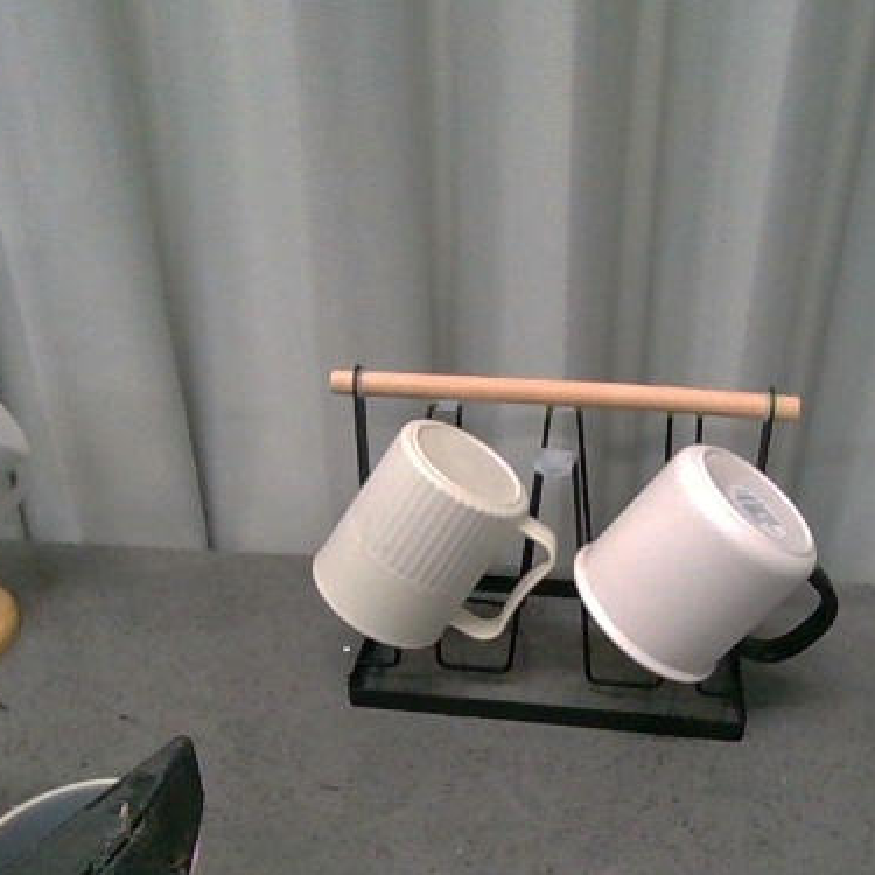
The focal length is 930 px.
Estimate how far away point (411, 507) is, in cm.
45.1
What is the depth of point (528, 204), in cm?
55.2
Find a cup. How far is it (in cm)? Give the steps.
Position in the image: (444, 500)
Edges: (378, 641), (502, 461)
Size in pixels = sqrt((502 - 378)^2 + (641 - 461)^2) = 219 px
Physical size ≈ 11.4 cm
Depth = focal length * physical size / size in pixels = 930 * 11.4 / 219 = 48.4 cm
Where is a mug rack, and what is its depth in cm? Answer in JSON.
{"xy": [551, 670], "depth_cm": 56.4}
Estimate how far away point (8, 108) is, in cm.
51.8
